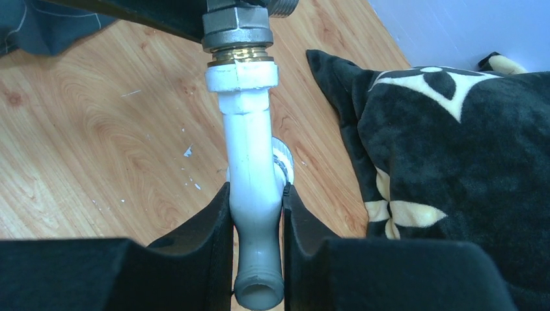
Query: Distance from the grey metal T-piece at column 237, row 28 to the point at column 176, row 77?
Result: 28.3 cm
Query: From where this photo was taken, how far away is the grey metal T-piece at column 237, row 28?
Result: 9.3 cm
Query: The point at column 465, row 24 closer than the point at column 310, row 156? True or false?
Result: false
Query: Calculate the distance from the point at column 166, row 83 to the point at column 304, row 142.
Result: 20.1 cm
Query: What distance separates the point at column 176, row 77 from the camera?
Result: 34.7 cm
